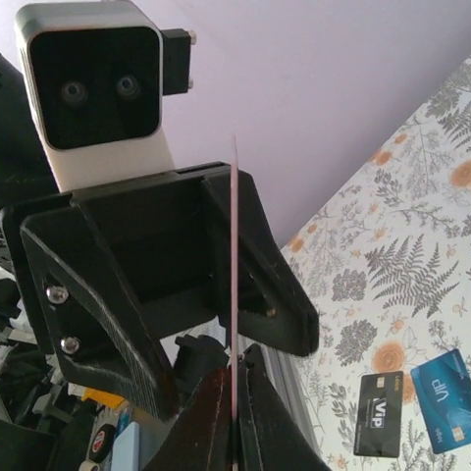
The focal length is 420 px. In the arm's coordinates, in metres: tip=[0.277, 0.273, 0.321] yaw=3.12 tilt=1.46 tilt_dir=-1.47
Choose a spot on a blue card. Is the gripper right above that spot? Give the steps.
Blue card: at (457, 422)
Spot straight below the gripper: right of the image
Offset right in the image ≈ -0.067 m
Offset up in the image ≈ 0.155 m
Image right, in the arm's axes = (cos(yaw), sin(yaw)) = (cos(3.12), sin(3.12)) = (-1.000, 0.022)
Image up, in the arm's axes = (-sin(yaw), cos(yaw)) = (-0.022, -1.000)
Move = offset right × image right + offset up × image up = -0.067 × (-1.000, 0.022) + 0.155 × (-0.022, -1.000) = (0.064, -0.156) m
Target = tip + move = (0.277, 0.273) + (0.064, -0.156) = (0.341, 0.117) m
Length of the move = √(0.064² + (-0.156)²) = 0.169 m
Lined up (within 0.02 m)? 0.169 ≥ 0.02, so no
